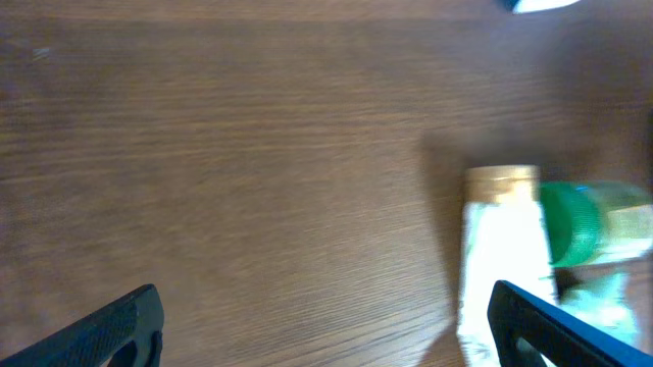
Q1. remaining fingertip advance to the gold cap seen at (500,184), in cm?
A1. Something like 14.8 cm.

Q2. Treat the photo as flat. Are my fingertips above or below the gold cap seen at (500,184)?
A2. In the photo, the fingertips are below the gold cap seen at (500,184).

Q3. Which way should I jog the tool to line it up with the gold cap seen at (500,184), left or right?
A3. I'm going with right.

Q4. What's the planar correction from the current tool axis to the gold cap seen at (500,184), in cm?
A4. It's 12.8 cm right and 3.4 cm down.

